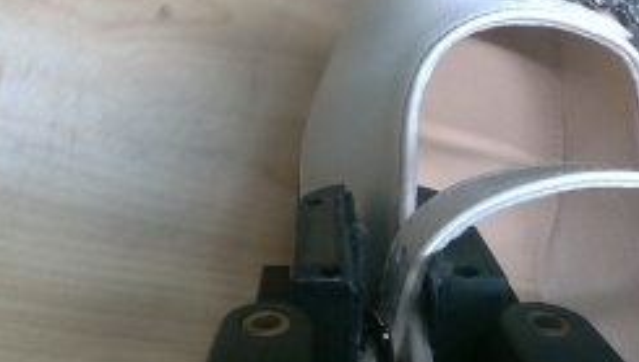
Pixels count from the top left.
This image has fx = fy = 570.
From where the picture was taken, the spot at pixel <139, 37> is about 18 centimetres away.
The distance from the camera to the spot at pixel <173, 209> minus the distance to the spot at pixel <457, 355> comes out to 9 centimetres.
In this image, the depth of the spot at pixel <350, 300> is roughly 8 centimetres.
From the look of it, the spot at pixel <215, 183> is 17 centimetres from the camera.
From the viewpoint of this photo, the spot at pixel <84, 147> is 16 centimetres away.
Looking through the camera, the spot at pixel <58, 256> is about 15 centimetres away.
